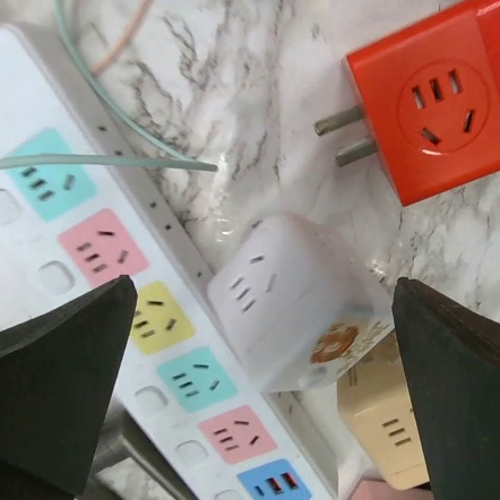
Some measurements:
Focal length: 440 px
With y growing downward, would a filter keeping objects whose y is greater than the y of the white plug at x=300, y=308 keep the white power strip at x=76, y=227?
no
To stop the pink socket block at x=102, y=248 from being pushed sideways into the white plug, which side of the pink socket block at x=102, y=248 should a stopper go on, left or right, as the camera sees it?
right
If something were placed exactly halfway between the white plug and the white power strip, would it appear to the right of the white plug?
no
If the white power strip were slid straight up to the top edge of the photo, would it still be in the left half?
yes
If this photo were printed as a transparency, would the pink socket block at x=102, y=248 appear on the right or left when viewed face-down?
right
